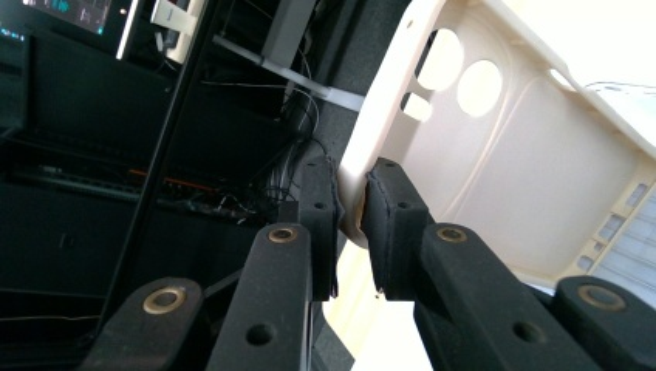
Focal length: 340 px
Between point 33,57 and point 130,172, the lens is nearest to point 33,57.
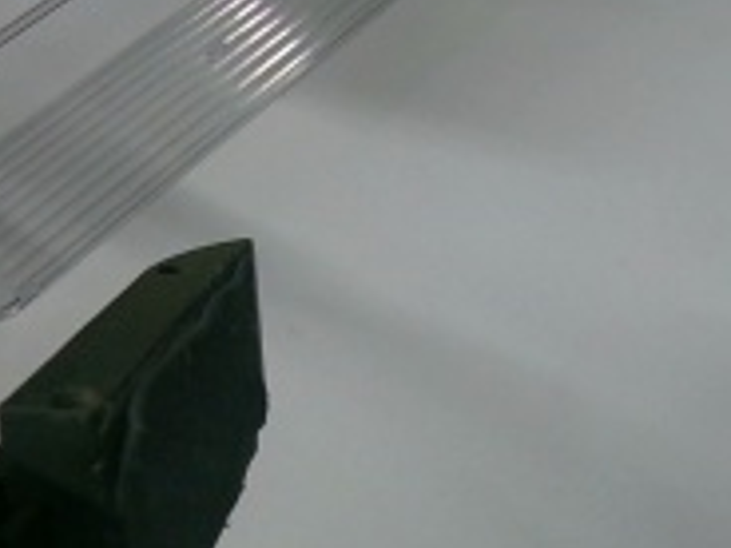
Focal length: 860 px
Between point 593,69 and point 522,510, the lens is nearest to point 522,510.
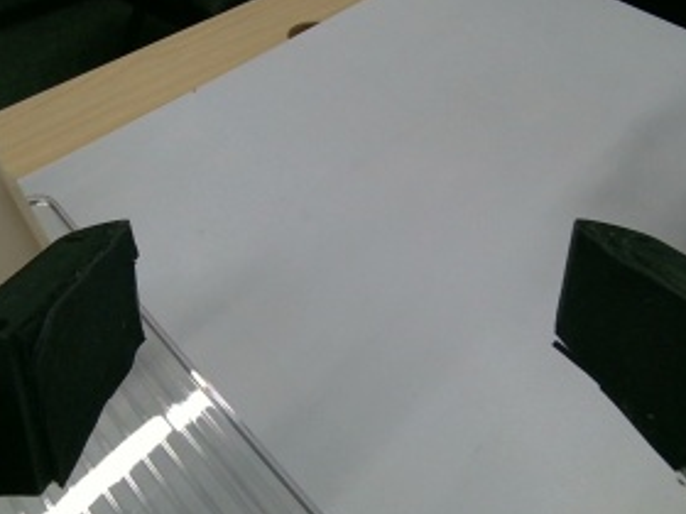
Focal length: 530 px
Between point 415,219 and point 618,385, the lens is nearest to point 618,385.
